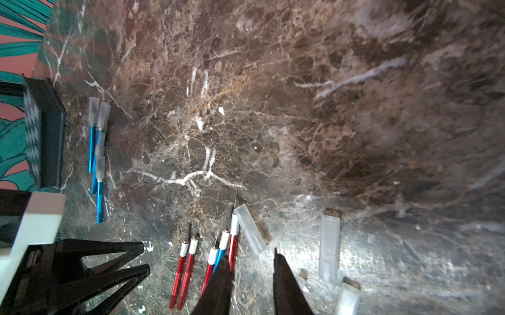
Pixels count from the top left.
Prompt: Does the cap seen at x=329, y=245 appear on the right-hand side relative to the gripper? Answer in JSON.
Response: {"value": true}

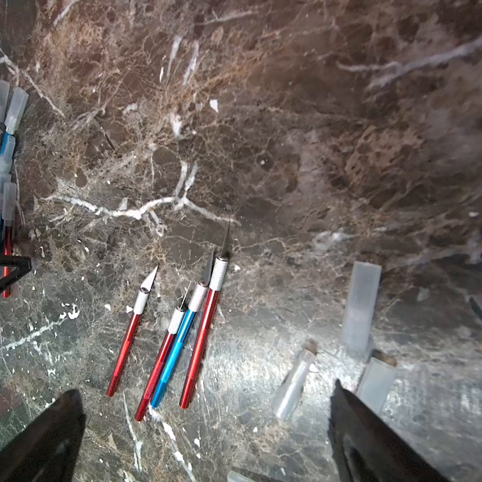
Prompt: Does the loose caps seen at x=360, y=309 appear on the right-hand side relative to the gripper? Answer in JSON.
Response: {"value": true}

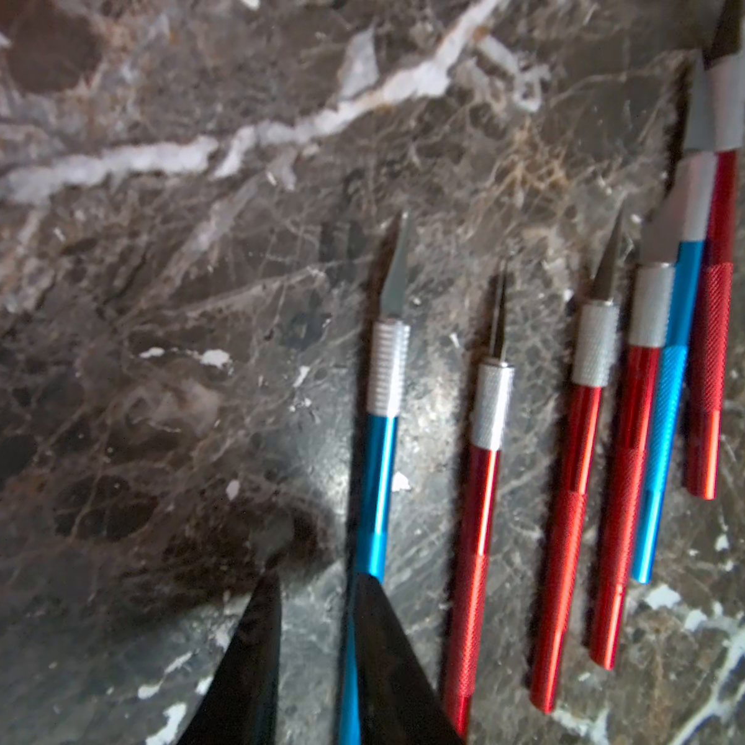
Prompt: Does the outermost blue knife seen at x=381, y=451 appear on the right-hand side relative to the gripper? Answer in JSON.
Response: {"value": true}

